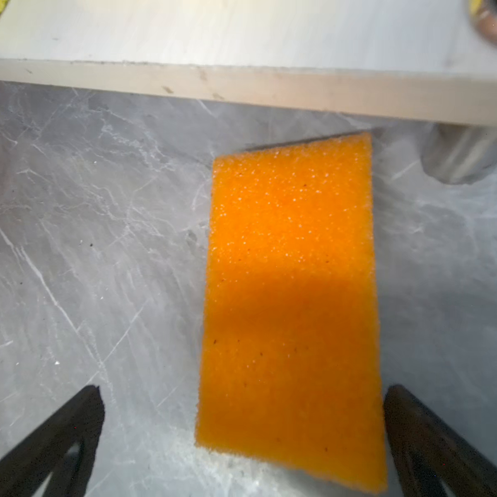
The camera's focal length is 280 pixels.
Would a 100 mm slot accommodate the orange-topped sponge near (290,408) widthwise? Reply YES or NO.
YES
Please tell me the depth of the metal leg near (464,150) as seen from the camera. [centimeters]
That's 9.4 cm.
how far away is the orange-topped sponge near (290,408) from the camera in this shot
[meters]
Close to 0.098 m.
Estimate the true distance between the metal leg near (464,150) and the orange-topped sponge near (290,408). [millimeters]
Approximately 102 mm.
